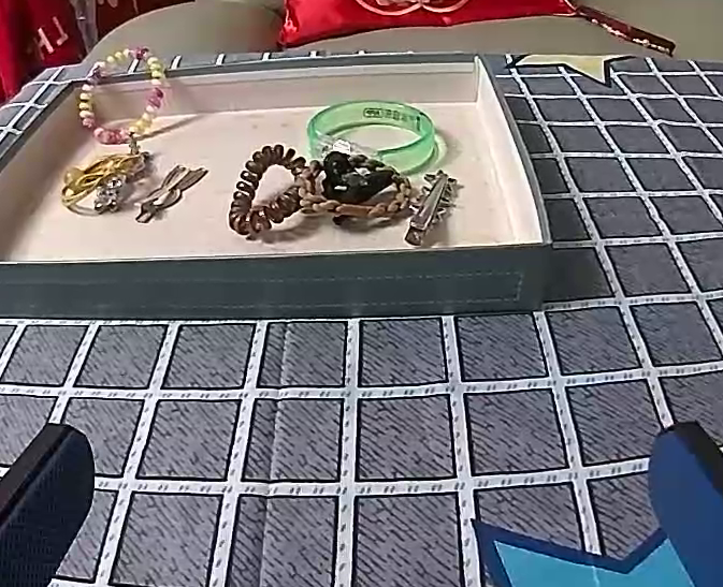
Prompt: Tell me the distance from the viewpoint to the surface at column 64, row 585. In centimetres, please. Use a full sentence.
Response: The surface at column 64, row 585 is at a depth of 18.8 cm.

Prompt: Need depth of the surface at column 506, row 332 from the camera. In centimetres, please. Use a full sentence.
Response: The depth of the surface at column 506, row 332 is 27.0 cm.

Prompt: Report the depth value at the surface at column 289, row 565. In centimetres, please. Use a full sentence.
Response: The surface at column 289, row 565 is at a depth of 19.6 cm.

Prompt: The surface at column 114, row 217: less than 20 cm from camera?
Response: no

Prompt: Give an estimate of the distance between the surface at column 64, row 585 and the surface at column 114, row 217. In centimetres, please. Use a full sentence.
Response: The segment joining the surface at column 64, row 585 and the surface at column 114, row 217 has a length of 21.1 cm.

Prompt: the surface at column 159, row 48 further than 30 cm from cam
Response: yes

